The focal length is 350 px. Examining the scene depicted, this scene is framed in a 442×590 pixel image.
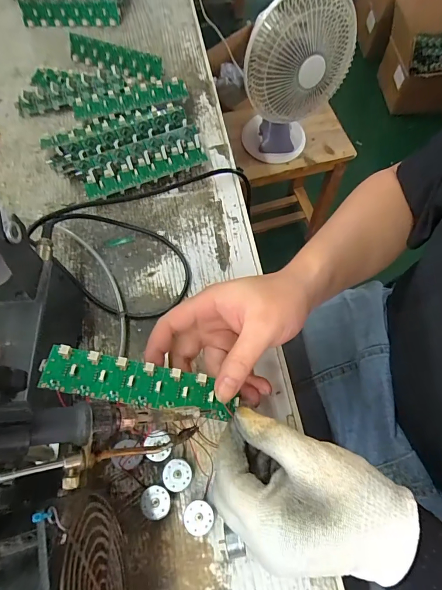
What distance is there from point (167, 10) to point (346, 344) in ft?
1.763

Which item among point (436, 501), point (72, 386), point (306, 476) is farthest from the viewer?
point (436, 501)

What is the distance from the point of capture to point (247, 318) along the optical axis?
0.852 feet

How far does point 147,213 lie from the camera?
395mm

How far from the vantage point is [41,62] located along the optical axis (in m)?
0.498

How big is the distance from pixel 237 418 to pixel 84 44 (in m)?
0.508

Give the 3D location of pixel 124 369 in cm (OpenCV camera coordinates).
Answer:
(-7.0, 5.5, 25.3)

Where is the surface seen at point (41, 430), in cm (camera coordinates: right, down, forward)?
(-8.8, 6.7, 17.1)

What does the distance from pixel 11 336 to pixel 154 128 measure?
274 mm

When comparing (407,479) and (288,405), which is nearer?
(288,405)

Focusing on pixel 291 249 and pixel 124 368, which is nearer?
pixel 124 368

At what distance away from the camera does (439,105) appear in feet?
4.190

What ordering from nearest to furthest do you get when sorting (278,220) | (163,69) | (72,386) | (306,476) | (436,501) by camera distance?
(306,476) < (72,386) < (436,501) < (163,69) < (278,220)

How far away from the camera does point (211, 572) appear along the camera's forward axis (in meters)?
0.252

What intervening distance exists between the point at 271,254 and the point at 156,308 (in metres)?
0.808

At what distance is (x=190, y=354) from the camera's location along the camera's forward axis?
0.285m

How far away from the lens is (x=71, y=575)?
0.570 ft

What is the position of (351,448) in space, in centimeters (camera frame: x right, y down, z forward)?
(15.9, 18.8, 41.3)

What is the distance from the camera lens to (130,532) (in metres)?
0.264

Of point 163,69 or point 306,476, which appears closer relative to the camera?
point 306,476

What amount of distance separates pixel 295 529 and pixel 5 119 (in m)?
0.538

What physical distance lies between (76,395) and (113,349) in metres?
0.093

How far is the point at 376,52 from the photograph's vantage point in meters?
1.380
